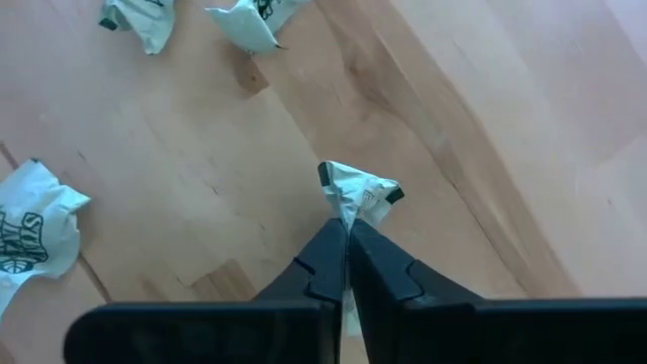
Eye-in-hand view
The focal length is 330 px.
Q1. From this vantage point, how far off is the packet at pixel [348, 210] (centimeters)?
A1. ~10.3 cm.

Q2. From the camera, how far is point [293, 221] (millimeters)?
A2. ~116 mm.

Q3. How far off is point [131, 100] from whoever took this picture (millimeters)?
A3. ~113 mm.

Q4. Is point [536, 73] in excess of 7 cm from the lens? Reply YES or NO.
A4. YES.

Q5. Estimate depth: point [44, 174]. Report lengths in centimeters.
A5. ~10.7 cm.

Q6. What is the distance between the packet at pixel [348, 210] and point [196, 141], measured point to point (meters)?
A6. ~0.058 m.

